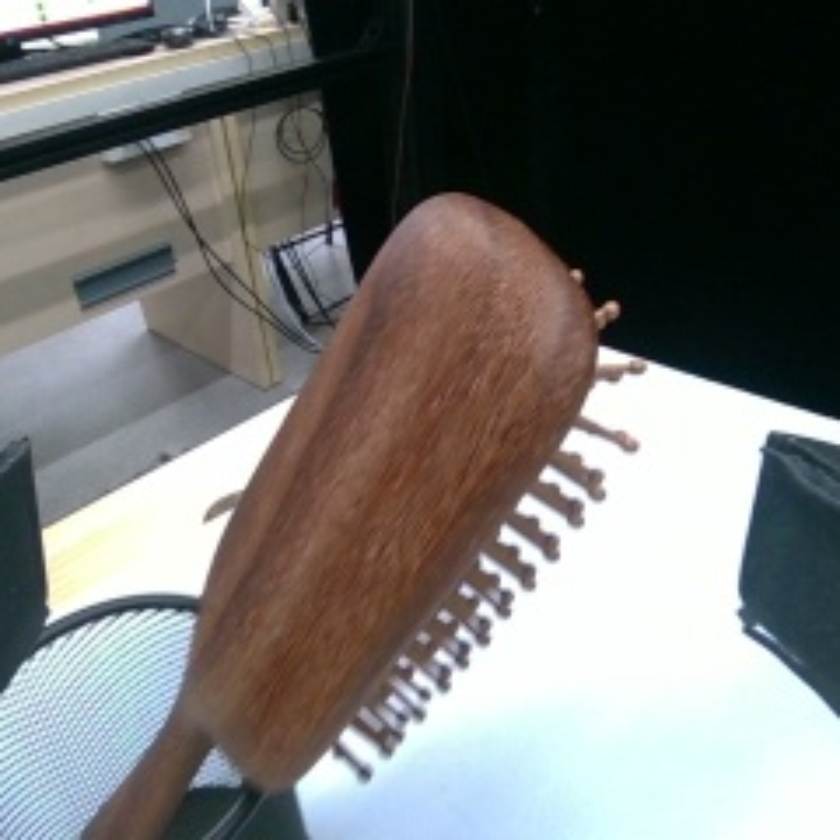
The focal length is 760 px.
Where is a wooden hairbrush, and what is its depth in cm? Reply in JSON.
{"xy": [351, 589], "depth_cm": 13.8}
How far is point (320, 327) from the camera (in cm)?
191.4
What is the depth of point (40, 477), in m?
1.600
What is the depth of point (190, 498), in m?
0.456
